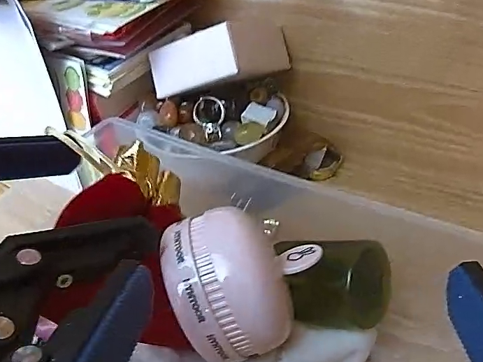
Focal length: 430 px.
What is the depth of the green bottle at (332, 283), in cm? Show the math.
True size ~ 3.9 cm
Edges: (332, 241), (332, 330)
Apparent size = 330 - 241 = 89 px
Distance = focal length * true size / apparent size = 430 * 3.9 / 89 = 18.8 cm
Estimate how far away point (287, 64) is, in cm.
31.3
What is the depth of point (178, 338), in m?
0.147
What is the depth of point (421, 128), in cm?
30.8
